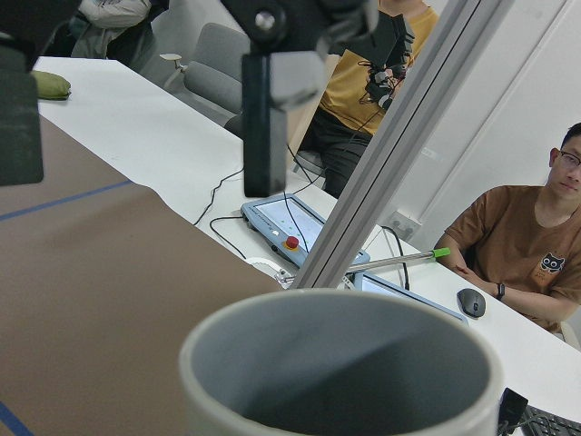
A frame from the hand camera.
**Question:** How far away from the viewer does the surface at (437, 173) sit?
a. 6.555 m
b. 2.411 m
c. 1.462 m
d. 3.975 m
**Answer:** b

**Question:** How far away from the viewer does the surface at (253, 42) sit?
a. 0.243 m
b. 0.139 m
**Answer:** a

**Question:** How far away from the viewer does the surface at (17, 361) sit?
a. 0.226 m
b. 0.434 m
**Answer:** b

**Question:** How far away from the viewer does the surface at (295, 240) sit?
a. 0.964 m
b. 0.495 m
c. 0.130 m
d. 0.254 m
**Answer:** a

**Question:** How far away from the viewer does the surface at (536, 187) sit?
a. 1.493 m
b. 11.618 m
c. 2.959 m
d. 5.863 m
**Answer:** a

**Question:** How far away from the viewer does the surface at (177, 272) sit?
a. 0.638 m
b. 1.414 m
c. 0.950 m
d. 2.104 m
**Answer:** a

